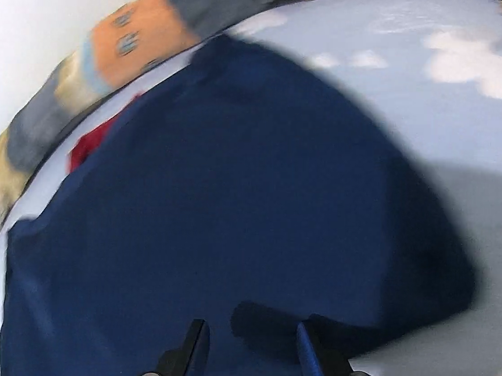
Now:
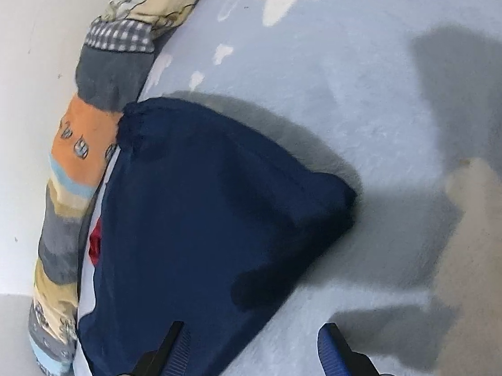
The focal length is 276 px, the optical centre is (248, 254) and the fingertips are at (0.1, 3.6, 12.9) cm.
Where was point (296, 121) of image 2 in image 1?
[444, 181]
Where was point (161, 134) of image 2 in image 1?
[253, 82]
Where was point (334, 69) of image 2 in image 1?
[492, 166]
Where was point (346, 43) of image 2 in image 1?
out of view
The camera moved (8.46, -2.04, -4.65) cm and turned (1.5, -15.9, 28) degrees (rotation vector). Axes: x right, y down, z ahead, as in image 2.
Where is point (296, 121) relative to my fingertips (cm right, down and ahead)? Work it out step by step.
Same point in image 1: (444, 181)
Lens distortion: too large to triangulate
Depth by eye ≈ 14.3 cm
Right of the camera ≈ 2.8 cm
Down from the camera ≈ -7.6 cm
From the fingertips = (right, down, depth) - fingertips = (2.8, -7.6, 14.3) - (0.1, 3.6, 12.9) = (2.7, -11.2, 1.4) cm
Would the fingertips close on that exact spot? no
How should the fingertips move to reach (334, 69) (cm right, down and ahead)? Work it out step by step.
Same point in image 1: (492, 166)
Lens distortion: too large to triangulate
Depth by eye ≈ 12.2 cm
Right of the camera ≈ 4.8 cm
Down from the camera ≈ -10.3 cm
From the fingertips = (right, down, depth) - fingertips = (4.8, -10.3, 12.2) - (0.1, 3.6, 12.9) = (4.7, -13.9, -0.7) cm
Would the fingertips close on that exact spot? no
